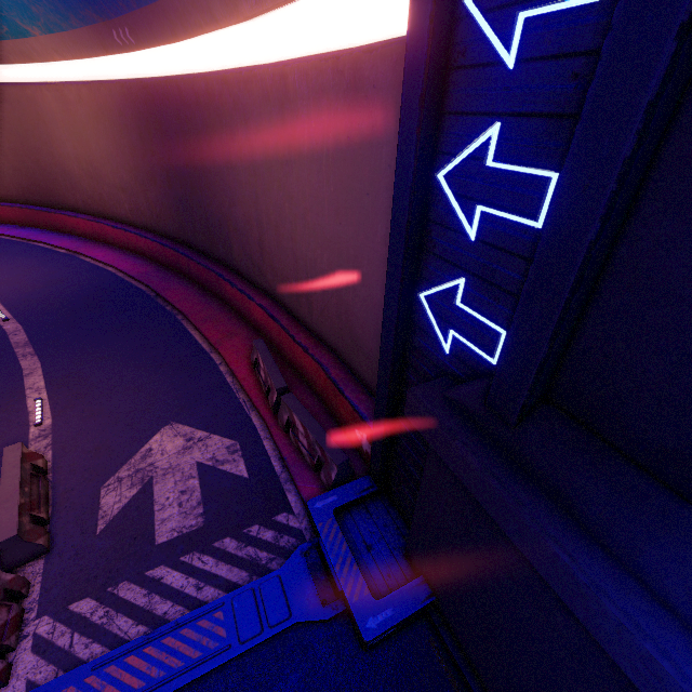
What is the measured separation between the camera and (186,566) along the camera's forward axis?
20.9 ft

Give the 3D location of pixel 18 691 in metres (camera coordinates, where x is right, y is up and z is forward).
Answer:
(-4.71, -4.97, 4.98)

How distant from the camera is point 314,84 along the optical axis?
655cm

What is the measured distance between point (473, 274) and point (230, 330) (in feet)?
35.0

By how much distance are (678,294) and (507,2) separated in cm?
259

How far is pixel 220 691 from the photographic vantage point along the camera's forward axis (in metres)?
5.01

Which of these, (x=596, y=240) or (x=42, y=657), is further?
(x=42, y=657)

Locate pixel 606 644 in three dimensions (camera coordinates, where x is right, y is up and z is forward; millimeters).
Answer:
(1917, -2204, 2551)

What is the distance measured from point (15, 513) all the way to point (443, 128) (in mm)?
9223

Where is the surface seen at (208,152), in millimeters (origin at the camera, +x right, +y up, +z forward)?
(-4763, 6668, 11953)

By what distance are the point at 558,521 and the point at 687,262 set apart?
2.15 m

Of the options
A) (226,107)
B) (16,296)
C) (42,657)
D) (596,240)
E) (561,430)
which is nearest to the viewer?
(596,240)

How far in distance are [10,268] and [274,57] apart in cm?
1824

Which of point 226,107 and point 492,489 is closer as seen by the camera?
point 492,489

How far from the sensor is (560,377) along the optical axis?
315cm

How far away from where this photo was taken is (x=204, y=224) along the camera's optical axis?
1431cm

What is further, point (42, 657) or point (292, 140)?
point (292, 140)

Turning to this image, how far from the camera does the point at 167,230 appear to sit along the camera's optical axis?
56.2 feet

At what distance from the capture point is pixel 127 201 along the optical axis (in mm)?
18266

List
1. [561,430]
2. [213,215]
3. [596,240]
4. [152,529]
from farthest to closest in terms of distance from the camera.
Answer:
[213,215], [152,529], [561,430], [596,240]

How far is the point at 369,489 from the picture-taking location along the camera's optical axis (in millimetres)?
7215

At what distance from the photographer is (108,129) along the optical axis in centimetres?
1622

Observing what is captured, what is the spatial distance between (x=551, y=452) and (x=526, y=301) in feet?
4.62
